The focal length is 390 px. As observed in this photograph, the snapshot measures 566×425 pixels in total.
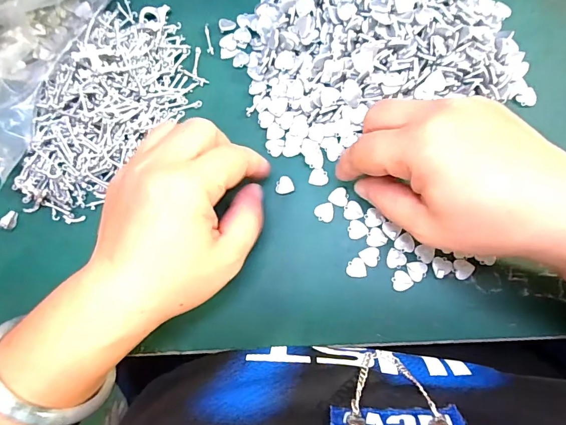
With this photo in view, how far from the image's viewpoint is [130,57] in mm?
266

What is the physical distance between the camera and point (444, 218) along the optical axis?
17.8cm

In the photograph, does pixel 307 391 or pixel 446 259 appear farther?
pixel 446 259

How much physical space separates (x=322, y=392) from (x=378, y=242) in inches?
4.03

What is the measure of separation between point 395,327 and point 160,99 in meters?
0.22

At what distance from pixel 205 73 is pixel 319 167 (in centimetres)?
10.6

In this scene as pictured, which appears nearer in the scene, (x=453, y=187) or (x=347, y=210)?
(x=453, y=187)

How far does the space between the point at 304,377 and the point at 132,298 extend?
90mm

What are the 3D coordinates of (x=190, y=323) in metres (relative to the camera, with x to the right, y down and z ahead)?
(-0.060, 0.071, 0.248)

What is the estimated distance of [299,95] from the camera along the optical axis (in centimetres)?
25.6

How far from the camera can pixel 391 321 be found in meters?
0.24

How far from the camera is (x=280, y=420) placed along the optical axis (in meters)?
0.15

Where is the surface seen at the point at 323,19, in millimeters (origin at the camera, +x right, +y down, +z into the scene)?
(26, -125, 251)

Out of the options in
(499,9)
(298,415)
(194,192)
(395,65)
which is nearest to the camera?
(298,415)

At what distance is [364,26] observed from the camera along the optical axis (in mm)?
240

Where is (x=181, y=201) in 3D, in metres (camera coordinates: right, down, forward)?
(-0.049, -0.005, 0.185)

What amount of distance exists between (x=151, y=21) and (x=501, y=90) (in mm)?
243

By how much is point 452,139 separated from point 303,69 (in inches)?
4.83

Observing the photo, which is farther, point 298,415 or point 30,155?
point 30,155

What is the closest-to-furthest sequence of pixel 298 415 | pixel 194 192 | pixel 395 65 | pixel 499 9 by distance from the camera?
pixel 298 415 → pixel 194 192 → pixel 395 65 → pixel 499 9

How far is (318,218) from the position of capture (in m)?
0.25

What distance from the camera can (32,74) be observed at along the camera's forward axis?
0.27 meters

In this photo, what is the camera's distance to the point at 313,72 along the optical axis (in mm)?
251
